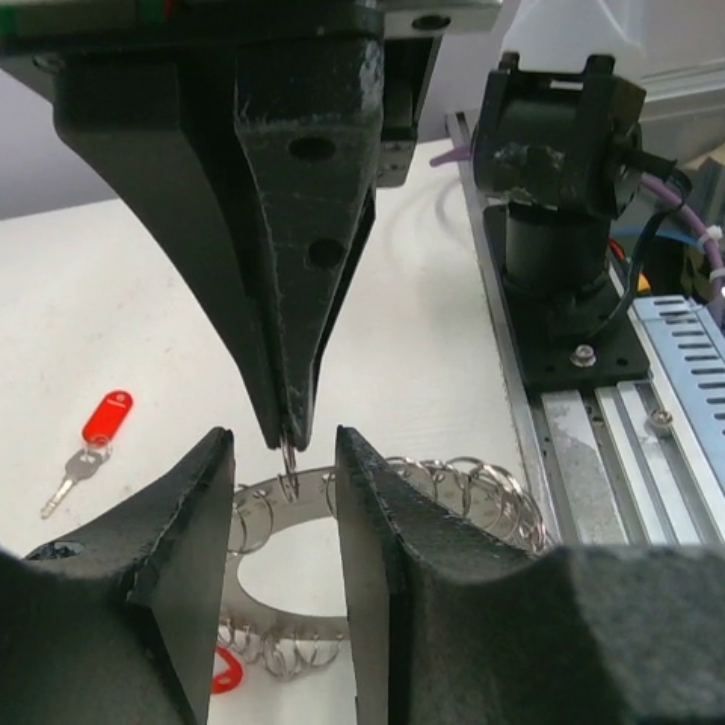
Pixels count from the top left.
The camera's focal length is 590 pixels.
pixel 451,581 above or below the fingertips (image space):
below
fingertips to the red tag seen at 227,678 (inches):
7.2
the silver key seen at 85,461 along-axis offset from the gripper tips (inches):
4.8
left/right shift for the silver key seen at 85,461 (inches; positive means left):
5.4
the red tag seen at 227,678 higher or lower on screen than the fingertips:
lower
